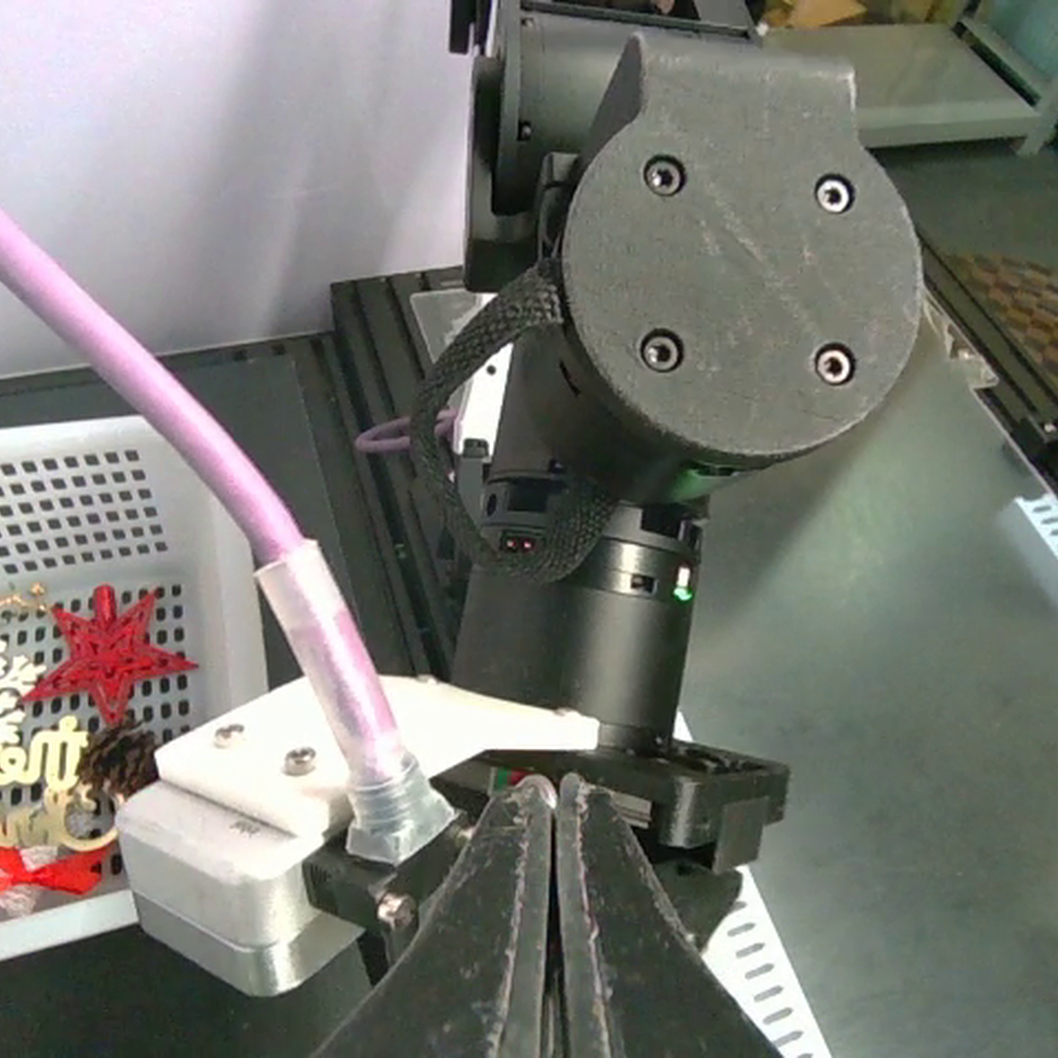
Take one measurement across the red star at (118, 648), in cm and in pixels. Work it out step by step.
Real size ≈ 6.3 cm
Opposite edges: (100, 712), (130, 606)
Apparent size = sqrt((130 - 100)^2 + (712 - 606)^2) = 110 px
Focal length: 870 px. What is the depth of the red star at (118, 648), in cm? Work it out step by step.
Distance from the camera = focal length * real size / apparent size = 870 * 6.3 / 110 = 49.8 cm
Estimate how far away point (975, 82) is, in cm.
247.7
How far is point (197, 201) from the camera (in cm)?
60.1
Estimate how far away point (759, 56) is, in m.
0.134
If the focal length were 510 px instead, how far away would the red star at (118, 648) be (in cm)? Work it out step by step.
Distance from the camera = focal length * real size / apparent size = 510 * 6.3 / 110 = 29.2 cm
